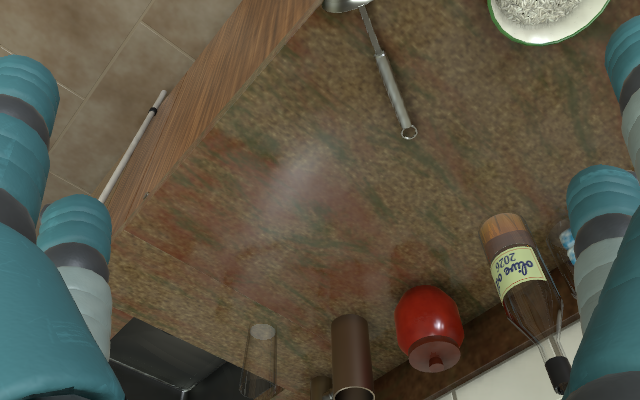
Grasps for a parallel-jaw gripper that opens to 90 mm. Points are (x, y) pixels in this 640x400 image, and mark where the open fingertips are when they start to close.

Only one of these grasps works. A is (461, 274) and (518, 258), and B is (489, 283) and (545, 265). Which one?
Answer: B

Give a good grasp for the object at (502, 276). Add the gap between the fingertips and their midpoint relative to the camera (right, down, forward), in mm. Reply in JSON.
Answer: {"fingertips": [[489, 281], [543, 262]], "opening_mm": 79, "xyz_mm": [277, 102, 770]}

